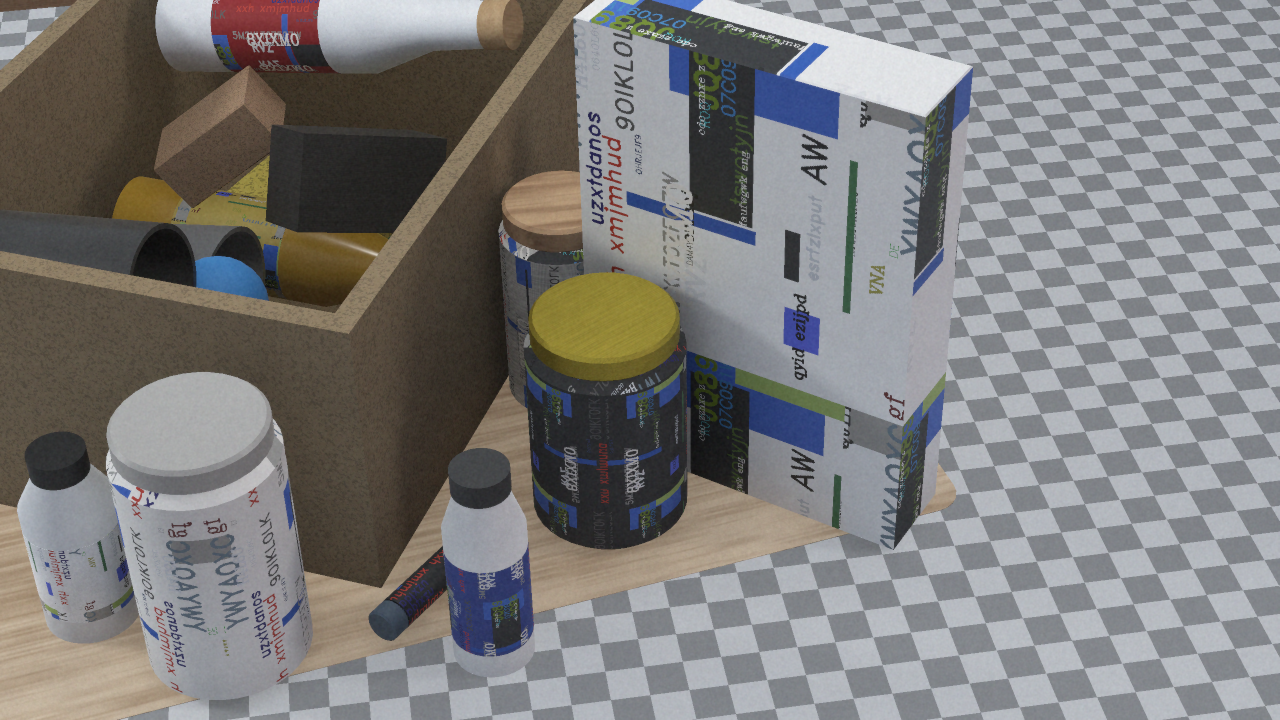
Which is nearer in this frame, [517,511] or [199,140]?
[517,511]

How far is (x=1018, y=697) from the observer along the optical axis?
1.064 metres

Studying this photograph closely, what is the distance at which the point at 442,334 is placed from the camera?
1.154 metres

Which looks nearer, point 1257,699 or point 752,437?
point 1257,699

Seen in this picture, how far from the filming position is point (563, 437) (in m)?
1.106

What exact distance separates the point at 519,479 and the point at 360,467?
5.52 inches

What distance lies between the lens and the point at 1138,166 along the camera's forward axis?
144.6cm

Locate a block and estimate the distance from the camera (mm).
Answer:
(348, 177), 1253 mm

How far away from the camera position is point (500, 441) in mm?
1228

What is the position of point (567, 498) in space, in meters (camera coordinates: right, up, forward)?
(-0.039, -0.074, 1.131)

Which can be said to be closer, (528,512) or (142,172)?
(528,512)

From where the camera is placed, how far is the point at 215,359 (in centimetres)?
106.9

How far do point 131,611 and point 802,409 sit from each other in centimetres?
36.8

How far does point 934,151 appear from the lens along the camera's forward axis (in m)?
1.007

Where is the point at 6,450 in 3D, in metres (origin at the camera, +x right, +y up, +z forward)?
(-0.346, -0.049, 1.163)

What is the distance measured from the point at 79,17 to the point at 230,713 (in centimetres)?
46.2

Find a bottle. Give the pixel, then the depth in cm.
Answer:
(487, 566), 103.4 cm

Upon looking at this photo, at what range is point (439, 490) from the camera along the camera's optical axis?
119.4cm

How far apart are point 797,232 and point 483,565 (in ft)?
0.744
